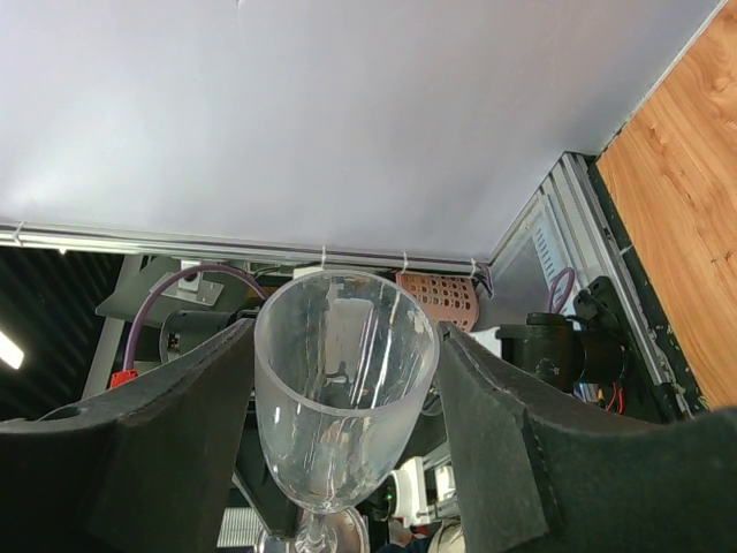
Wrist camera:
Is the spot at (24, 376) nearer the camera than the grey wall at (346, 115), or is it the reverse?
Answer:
The grey wall at (346, 115)
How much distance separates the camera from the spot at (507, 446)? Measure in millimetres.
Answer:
77 mm
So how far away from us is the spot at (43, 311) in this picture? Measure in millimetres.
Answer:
3366 mm
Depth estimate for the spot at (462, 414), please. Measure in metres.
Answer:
0.111 m
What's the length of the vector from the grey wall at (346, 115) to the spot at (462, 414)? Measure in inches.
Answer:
21.6 in
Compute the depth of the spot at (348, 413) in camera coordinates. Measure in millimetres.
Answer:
119 mm
